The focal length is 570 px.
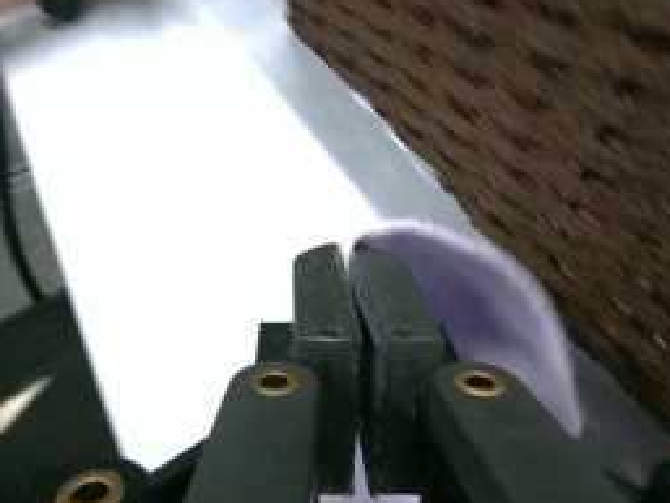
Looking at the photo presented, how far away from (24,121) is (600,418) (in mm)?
283

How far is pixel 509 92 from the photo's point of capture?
0.495ft

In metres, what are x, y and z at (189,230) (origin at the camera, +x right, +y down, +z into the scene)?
(-0.057, -0.008, 0.218)

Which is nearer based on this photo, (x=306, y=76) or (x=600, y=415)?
(x=600, y=415)

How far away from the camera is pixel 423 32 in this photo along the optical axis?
176 millimetres

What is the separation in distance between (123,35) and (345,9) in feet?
0.517

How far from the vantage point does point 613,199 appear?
0.133m

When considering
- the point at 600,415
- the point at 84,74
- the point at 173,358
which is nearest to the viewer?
the point at 600,415

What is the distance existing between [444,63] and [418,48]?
15 mm

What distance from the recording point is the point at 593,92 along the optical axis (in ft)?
0.412

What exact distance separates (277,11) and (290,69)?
5.4 centimetres

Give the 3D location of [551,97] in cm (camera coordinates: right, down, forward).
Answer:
(5.1, -3.6, 13.8)

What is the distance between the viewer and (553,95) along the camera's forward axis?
0.137 meters

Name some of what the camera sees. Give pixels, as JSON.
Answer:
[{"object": "cloth", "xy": [488, 306]}]

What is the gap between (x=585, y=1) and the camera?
0.384ft

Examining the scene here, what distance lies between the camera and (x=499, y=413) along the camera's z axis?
65mm

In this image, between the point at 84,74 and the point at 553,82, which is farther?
the point at 84,74

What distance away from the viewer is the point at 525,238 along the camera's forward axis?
17.4 centimetres
